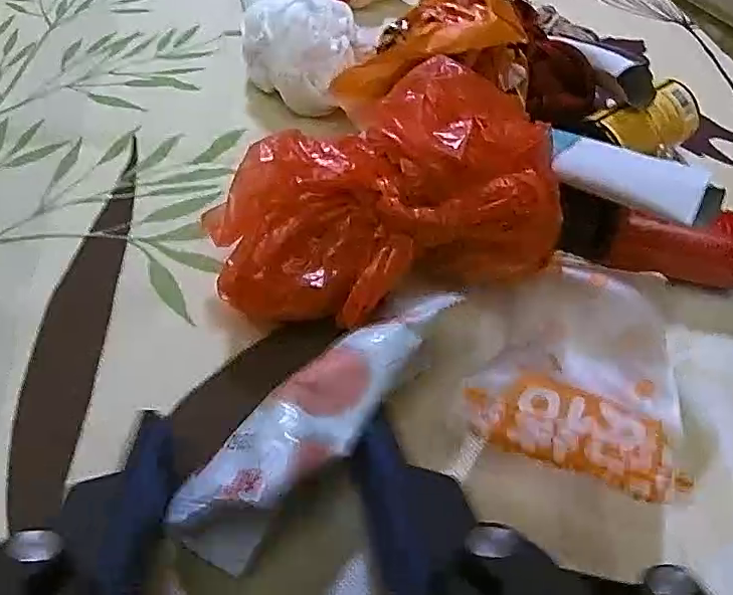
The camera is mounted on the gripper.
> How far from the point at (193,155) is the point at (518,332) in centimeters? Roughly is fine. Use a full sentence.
The real-world distance between the point at (518,332) and the point at (193,155) is approximately 11 centimeters.
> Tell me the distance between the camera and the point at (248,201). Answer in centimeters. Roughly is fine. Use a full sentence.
The point at (248,201) has a depth from the camera of 14 centimeters.
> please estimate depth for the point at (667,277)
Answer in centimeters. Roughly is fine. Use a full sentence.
The point at (667,277) is at a depth of 17 centimeters.
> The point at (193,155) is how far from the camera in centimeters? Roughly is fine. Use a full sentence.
The camera depth at the point at (193,155) is 18 centimeters.
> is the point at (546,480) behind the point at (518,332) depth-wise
no
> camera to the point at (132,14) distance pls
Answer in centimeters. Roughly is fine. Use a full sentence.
Looking through the camera, the point at (132,14) is about 24 centimeters away.
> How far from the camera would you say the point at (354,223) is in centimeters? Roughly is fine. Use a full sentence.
The estimated depth of the point at (354,223) from the camera is 13 centimeters.
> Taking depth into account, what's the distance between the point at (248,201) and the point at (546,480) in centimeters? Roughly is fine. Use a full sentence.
A straight line from the point at (248,201) to the point at (546,480) would be 9 centimeters long.
